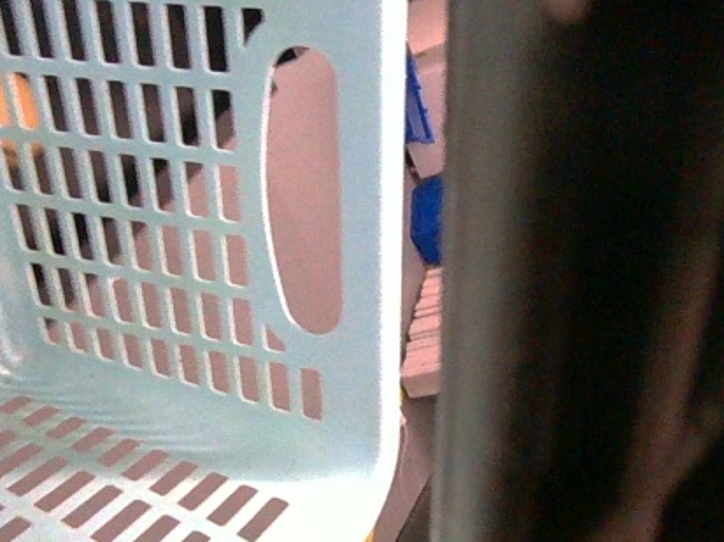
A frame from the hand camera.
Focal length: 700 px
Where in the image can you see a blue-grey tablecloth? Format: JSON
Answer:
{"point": null}
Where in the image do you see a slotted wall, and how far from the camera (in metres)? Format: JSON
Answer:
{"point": [139, 160], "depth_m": 0.28}
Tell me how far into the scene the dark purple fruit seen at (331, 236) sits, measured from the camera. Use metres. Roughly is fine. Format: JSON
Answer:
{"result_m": null}
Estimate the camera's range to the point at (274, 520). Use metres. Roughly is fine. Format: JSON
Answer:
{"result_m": 0.27}
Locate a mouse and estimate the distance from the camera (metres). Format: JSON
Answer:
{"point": null, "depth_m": null}
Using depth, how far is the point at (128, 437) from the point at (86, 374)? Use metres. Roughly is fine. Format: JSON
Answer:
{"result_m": 0.04}
